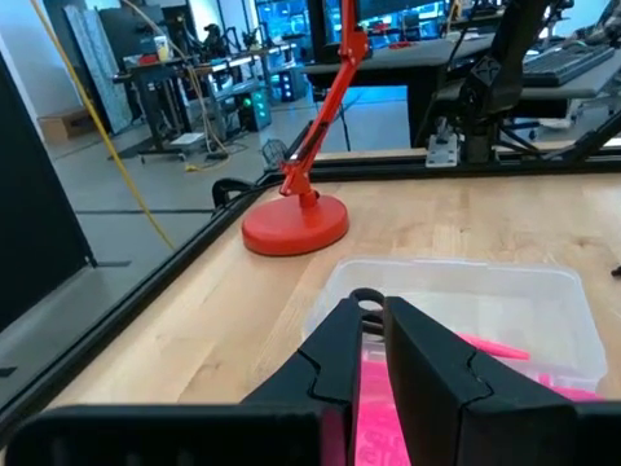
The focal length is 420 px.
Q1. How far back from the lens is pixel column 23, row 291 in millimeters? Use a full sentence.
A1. The camera sees pixel column 23, row 291 at a depth of 2252 millimetres.

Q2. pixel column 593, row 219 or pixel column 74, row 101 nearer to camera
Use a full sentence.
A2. Between pixel column 593, row 219 and pixel column 74, row 101, the lens is nearest to pixel column 593, row 219.

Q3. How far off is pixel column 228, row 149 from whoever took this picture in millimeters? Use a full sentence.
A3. The estimated depth of pixel column 228, row 149 from the camera is 4585 millimetres.

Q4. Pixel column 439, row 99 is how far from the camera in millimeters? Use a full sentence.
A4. Pixel column 439, row 99 is at a depth of 1017 millimetres.

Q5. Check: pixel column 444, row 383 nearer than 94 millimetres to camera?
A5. Yes.

